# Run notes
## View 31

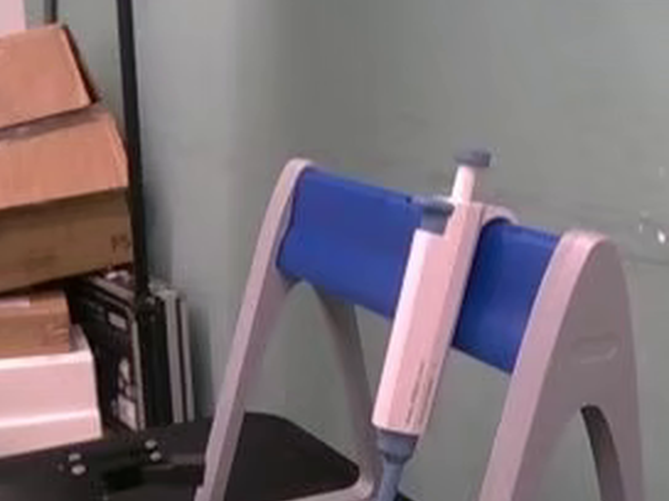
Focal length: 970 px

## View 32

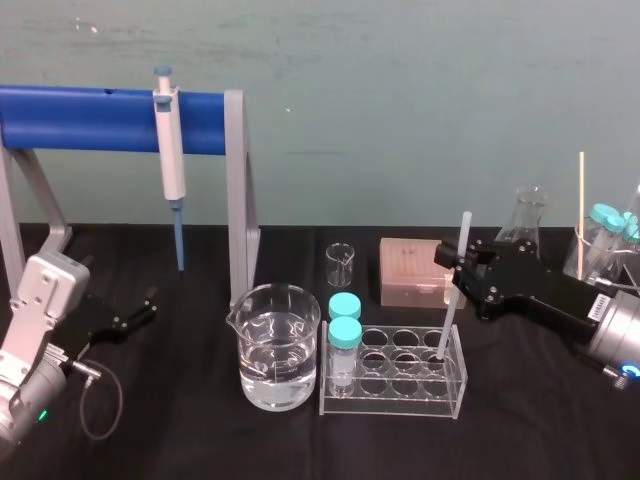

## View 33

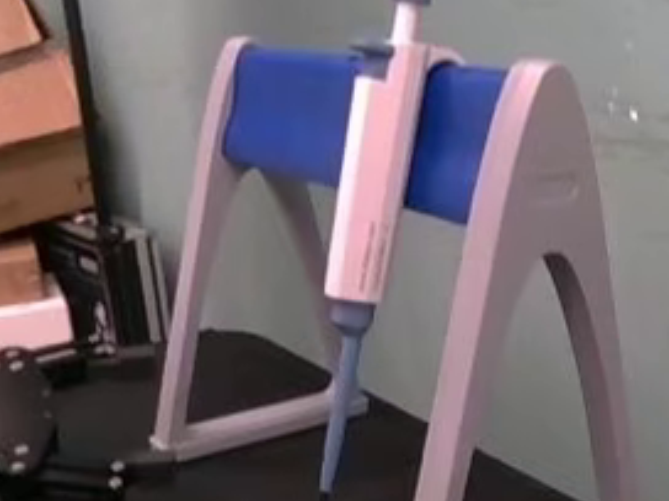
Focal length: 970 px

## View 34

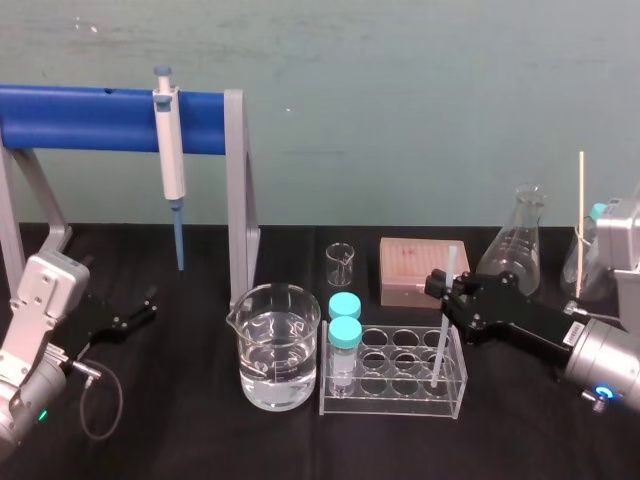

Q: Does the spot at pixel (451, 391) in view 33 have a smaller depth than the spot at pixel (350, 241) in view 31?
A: Yes
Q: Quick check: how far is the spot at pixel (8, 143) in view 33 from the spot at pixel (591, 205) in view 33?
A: 1524mm
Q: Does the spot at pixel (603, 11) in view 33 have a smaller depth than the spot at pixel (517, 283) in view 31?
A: No
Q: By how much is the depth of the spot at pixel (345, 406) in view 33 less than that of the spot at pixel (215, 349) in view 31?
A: 1290mm
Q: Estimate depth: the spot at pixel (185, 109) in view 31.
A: 1753mm
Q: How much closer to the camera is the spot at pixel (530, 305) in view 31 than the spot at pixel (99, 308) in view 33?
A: 1344mm
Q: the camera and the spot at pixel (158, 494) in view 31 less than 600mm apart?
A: No
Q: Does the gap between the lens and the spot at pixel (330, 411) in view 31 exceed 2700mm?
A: No
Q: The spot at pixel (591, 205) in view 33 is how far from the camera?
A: 428mm
